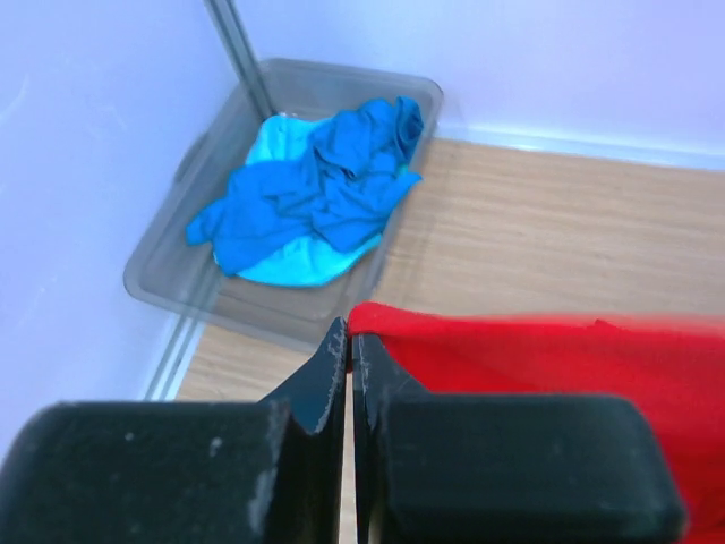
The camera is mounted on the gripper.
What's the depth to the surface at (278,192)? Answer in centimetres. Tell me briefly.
In this image, the depth of the surface at (278,192) is roughly 60.8 cm.
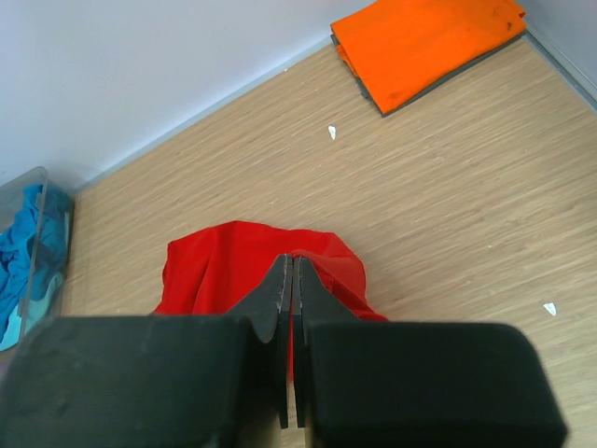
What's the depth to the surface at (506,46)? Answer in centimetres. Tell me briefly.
In this image, the depth of the surface at (506,46) is roughly 52.0 cm.
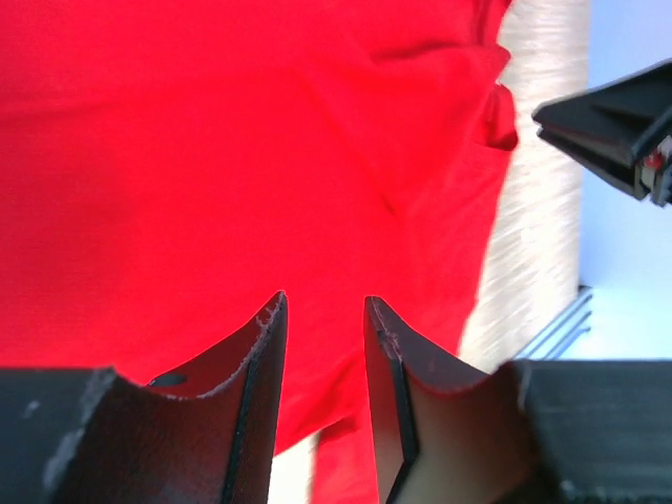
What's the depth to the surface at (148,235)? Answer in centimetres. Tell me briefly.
In this image, the depth of the surface at (148,235) is roughly 21.0 cm.
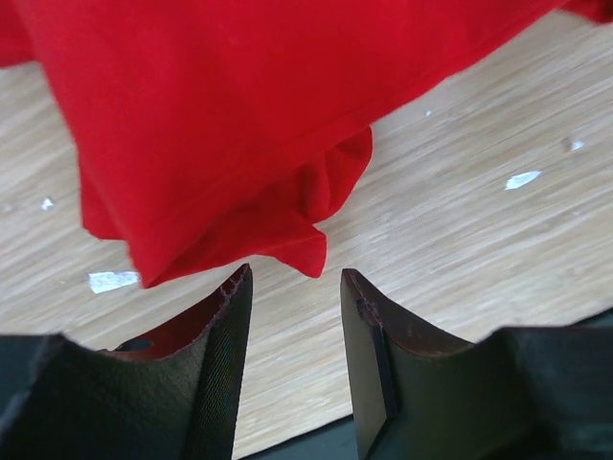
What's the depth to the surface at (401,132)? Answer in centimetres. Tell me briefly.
In this image, the depth of the surface at (401,132) is roughly 18.9 cm.
